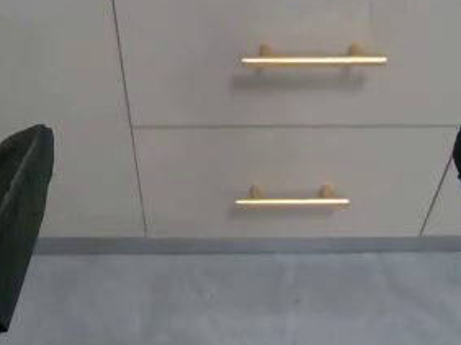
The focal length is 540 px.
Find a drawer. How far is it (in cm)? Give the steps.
Pixel: (381, 162)
Opposite edges: (141, 182), (438, 182)
Size in pixels = 438 − 141 = 297 px
Physical size ≈ 40.6 cm
Distance from the camera = focal length × physical size ÷ size in pixels = 540 × 40.6 ÷ 297 = 73.8 cm
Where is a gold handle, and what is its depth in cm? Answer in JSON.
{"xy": [357, 59], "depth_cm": 57.0}
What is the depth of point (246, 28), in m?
0.555
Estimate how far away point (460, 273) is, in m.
0.782
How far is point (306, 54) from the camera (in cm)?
58.2
